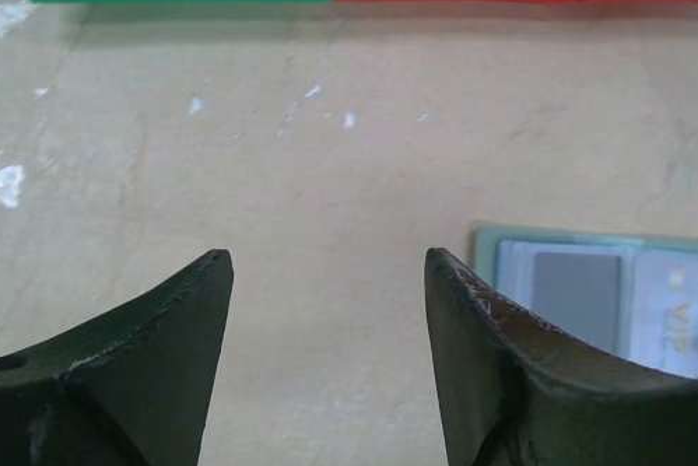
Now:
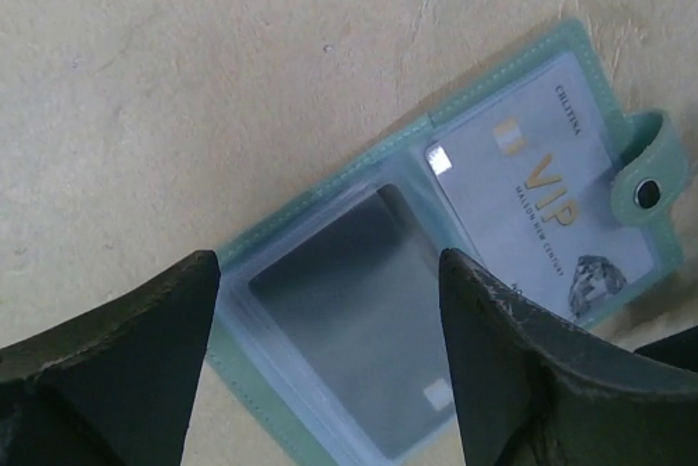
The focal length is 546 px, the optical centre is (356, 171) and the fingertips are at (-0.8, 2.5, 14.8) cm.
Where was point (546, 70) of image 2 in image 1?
out of view
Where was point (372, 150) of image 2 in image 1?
[609, 238]
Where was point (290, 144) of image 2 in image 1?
[576, 206]
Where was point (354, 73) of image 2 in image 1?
[621, 196]
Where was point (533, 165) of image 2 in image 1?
[680, 303]
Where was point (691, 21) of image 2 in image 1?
out of view
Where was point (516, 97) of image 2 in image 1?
[689, 261]
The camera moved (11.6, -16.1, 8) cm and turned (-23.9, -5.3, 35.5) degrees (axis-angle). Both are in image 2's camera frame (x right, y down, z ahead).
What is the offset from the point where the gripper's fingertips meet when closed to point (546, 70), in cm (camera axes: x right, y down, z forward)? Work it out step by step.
Same point in image 1: out of view, so can't triangulate
Estimated depth ≈ 17.9 cm
Right of the camera = (x − centre x) × depth ÷ focal length = (546 − 356) × 17.9 ÷ 546 = 6.2 cm
Down from the camera = (y − centre y) × depth ÷ focal length = (70 − 171) × 17.9 ÷ 546 = -3.3 cm
Offset = (right, down, depth) − fingertips = (6.2, -3.3, 17.9) − (-0.8, 2.5, 14.8) = (7.0, -5.8, 3.1) cm
Between the fingers? no
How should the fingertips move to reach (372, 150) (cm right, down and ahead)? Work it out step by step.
Same point in image 1: (609, 238)
Lens distortion: small
With the camera's turn undone = (609, 238) rotated by (23.9, 5.3, -35.5) degrees = (615, -190)
Parallax in y = -190 − 150 = -340 px
Pixels from centre = -190 − 171 = -361 px
Depth = (focal length × move down − pixels from centre × move ahead) ÷ parallax = (546 × (-16.1) − (-361) × 8) ÷ (-340) = (-8790.6 − (-2888)) ÷ (-340) = -5902.6 ÷ (-340) = 17.4 cm
Right of the camera = (x − centre x) × depth ÷ focal length = (372 − 356) × 17.4 ÷ 546 = 0.5 cm
Down from the camera = (y − centre y) × depth ÷ focal length = (150 − 171) × 17.4 ÷ 546 = -0.7 cm
Offset = (right, down, depth) − fingertips = (0.5, -0.7, 17.4) − (-0.8, 2.5, 14.8) = (1.3, -3.2, 2.6) cm
Between the fingers? no
